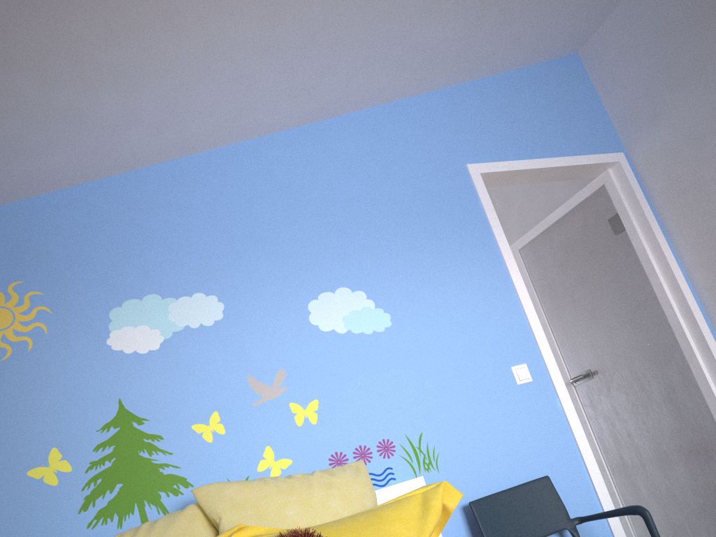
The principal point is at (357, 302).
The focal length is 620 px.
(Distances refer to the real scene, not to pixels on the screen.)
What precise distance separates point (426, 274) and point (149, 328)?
1164 millimetres

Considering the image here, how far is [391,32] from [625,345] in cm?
215

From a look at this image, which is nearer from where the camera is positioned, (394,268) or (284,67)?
(284,67)

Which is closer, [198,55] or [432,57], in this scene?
[198,55]

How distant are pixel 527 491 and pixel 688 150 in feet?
6.31

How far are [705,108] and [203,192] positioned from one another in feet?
7.85

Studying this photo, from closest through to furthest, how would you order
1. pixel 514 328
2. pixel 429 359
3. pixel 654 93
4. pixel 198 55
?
pixel 198 55 < pixel 429 359 < pixel 514 328 < pixel 654 93

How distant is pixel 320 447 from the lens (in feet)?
7.34

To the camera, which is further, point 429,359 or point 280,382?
point 429,359

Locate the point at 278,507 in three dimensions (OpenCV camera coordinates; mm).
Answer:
(-227, 586, 1773)

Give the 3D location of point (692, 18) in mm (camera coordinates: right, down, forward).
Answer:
(1603, -1361, 2967)

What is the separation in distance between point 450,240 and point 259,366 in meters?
1.07

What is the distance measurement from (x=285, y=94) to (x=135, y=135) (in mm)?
614

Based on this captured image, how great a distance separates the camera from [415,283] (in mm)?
2643

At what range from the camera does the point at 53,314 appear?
6.94ft

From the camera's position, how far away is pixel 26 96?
5.93 ft

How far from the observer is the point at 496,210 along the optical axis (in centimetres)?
455

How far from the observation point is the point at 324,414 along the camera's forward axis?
2290mm

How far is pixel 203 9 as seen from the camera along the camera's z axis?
1.85 metres

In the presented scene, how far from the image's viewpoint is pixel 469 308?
2686 millimetres

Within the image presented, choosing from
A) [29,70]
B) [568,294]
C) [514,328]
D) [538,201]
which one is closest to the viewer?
[29,70]

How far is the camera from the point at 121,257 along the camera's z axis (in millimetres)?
2268

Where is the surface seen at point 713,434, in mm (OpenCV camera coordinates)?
(1767, 656, 3078)
